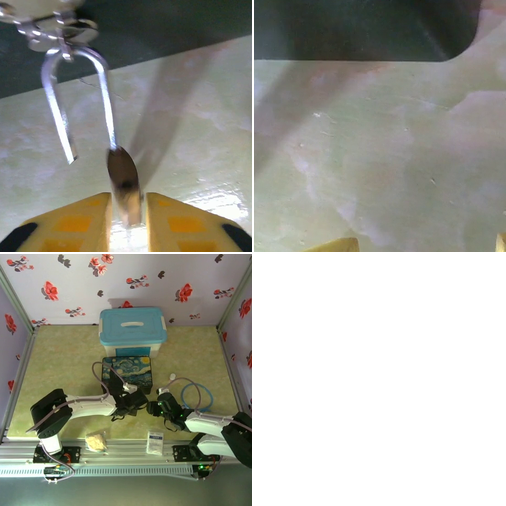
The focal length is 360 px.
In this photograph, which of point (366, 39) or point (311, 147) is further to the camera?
point (311, 147)

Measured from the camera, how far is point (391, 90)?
0.125 m

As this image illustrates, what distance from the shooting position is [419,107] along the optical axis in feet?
0.389

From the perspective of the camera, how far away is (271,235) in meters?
0.135

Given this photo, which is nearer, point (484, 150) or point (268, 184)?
point (484, 150)

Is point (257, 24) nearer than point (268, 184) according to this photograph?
Yes

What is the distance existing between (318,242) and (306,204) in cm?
1.4

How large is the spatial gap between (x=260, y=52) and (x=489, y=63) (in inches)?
3.55

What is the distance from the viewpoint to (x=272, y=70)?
0.154 meters

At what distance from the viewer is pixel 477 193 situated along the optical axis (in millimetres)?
104

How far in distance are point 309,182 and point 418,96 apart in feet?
0.165

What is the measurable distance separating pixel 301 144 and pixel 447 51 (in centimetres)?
6.4

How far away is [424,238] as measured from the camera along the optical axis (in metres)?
0.108

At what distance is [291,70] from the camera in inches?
5.86

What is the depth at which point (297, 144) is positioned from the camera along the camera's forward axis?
0.455 ft

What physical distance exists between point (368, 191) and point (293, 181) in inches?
1.26

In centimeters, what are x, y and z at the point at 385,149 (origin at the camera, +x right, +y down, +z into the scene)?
(0.2, 0.8, 12.1)

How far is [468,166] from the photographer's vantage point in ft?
0.349

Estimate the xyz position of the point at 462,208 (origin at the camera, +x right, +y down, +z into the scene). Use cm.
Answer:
(2.4, 2.4, 10.5)

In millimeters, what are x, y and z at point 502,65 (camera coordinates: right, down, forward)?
(38, -19, 108)

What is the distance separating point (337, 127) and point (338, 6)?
0.050 metres
